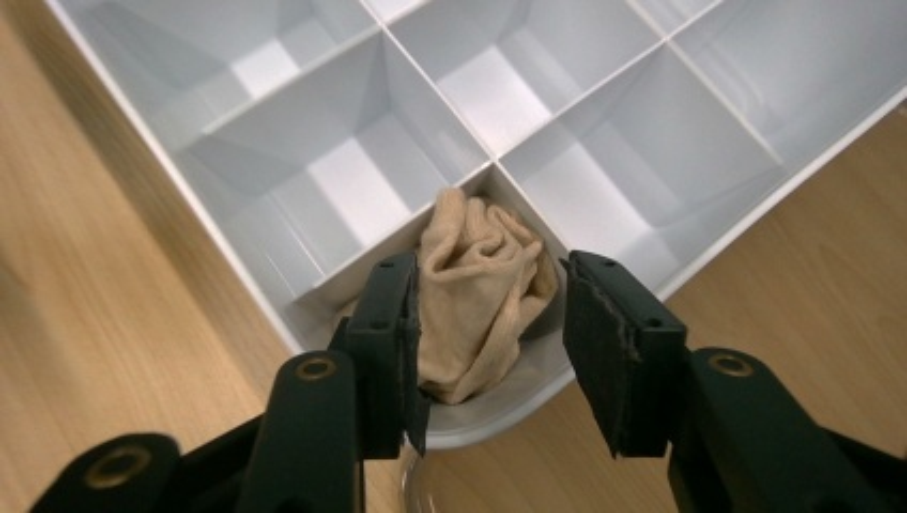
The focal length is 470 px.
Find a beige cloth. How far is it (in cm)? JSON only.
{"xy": [486, 274], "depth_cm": 13.1}
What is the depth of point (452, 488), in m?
0.180
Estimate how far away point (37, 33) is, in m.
0.213
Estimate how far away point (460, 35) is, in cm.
19.5
